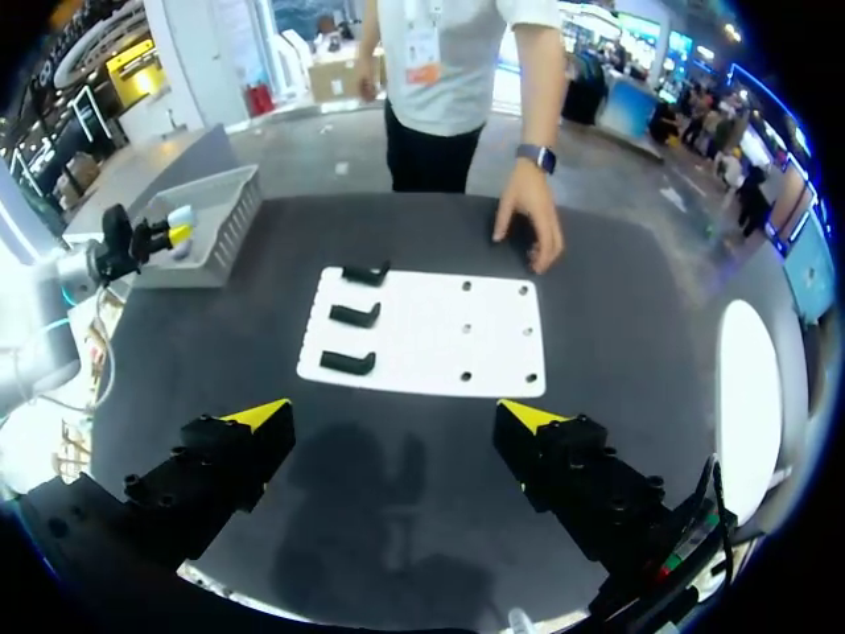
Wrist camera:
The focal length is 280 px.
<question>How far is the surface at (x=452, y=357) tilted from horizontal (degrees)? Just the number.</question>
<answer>1</answer>
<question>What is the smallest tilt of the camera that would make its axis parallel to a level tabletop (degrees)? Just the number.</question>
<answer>64</answer>
